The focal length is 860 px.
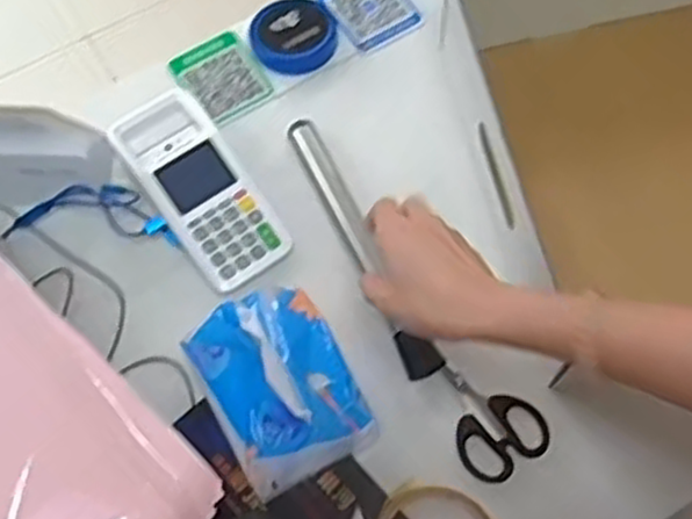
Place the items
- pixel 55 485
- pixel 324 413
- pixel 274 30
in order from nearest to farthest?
1. pixel 55 485
2. pixel 324 413
3. pixel 274 30

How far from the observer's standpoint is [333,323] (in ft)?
2.146

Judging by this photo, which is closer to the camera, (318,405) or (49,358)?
(49,358)

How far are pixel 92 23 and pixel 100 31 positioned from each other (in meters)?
0.047

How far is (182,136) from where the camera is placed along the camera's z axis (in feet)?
2.353

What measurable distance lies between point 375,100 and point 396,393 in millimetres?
256

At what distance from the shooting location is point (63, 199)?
680 millimetres

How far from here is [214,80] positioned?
73.9cm

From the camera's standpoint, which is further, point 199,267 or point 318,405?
point 199,267

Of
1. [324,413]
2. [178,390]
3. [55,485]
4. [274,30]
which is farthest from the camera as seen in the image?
[274,30]

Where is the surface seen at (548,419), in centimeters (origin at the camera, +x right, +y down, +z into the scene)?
(14.9, 11.8, 62.5)

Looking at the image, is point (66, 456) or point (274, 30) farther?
point (274, 30)

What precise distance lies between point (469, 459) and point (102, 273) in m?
0.312

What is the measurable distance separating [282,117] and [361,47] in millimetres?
97

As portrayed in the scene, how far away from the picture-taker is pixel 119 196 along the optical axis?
0.690m

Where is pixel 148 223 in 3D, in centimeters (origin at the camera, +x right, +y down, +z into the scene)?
(-15.4, -2.8, 67.1)

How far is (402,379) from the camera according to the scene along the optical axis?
640 millimetres

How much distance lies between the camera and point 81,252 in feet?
2.172

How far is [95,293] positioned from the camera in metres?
0.663

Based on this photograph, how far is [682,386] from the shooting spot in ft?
1.390

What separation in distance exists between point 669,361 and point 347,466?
0.271 meters

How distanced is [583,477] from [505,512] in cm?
6.1

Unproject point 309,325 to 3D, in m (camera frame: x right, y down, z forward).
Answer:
(-0.027, 0.048, 0.626)
